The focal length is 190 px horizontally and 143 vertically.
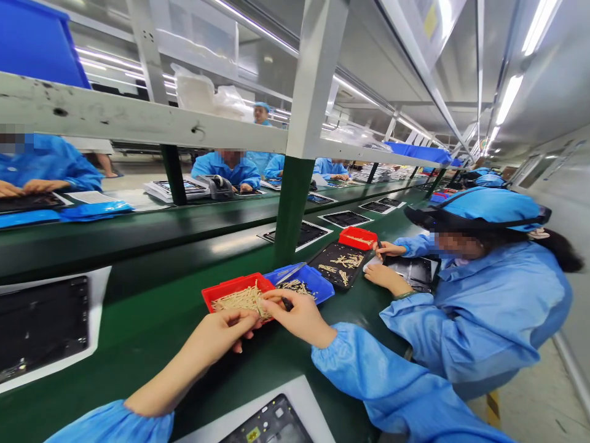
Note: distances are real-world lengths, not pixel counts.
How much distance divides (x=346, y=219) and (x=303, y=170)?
696mm

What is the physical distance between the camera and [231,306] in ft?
1.360

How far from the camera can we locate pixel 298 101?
30.5cm

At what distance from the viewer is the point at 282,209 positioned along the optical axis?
418 mm

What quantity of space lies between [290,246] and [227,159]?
1074mm

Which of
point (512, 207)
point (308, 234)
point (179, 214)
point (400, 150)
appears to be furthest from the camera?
point (400, 150)

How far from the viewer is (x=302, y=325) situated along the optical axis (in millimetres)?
295

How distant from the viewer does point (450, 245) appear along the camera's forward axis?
456 mm

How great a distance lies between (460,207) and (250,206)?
1070 millimetres

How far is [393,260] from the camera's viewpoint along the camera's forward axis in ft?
2.166

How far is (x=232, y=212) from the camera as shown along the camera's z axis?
49.42 inches

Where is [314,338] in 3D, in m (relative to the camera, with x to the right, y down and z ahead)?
(0.030, 0.233, 0.287)

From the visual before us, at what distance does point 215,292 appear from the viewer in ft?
1.393

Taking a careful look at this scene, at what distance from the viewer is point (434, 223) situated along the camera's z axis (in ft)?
1.264

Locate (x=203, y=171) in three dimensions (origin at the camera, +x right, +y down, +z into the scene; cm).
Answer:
(-54.0, -39.4, 123.7)

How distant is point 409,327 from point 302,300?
25.5 centimetres

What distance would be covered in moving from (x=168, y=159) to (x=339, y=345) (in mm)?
960

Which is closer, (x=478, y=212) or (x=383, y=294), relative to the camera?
(x=478, y=212)

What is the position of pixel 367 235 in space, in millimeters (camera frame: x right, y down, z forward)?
(299, 79, 763)

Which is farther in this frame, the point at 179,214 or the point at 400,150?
the point at 400,150

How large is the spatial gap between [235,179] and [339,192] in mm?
1262

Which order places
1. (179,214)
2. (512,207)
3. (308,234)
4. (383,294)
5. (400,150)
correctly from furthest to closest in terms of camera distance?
(400,150)
(179,214)
(308,234)
(383,294)
(512,207)

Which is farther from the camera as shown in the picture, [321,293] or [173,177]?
[173,177]
